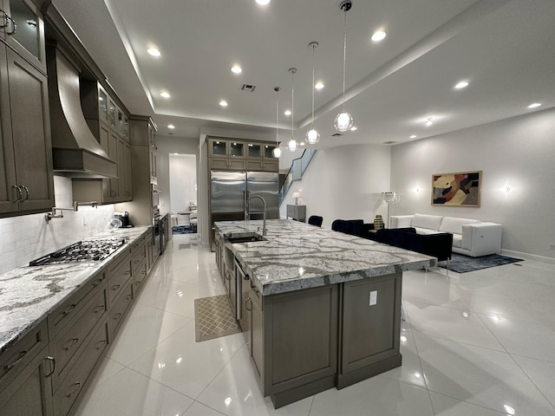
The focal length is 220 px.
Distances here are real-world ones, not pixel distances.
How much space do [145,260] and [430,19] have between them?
16.0 ft

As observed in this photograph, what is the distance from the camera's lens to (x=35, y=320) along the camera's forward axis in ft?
3.53

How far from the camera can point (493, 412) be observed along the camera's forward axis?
152 cm

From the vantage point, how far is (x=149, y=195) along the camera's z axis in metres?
4.33

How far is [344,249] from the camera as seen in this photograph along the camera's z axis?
2176 mm

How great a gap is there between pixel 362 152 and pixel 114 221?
287 inches

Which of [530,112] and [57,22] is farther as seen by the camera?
[530,112]

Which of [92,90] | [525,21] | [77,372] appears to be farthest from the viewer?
[92,90]

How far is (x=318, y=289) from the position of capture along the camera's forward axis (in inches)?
62.2

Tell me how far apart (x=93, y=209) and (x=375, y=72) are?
4.55 metres

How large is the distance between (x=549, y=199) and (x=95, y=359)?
768cm

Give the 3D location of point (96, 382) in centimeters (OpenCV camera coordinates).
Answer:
(-143, 138, 175)

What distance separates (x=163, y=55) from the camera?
3.00m

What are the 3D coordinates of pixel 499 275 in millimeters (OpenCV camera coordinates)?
(4005, 1210, 3998)

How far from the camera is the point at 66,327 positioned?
4.48 ft

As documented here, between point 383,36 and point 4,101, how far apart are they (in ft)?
11.2

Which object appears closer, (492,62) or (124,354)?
(124,354)

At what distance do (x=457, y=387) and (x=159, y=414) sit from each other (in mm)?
2203

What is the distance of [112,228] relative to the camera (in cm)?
371

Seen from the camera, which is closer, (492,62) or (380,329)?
(380,329)

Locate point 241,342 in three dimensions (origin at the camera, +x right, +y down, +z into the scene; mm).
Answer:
(-365, 1368, 2252)

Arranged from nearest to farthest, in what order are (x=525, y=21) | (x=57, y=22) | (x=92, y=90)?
(x=57, y=22) < (x=525, y=21) < (x=92, y=90)

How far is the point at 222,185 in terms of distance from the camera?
17.9ft
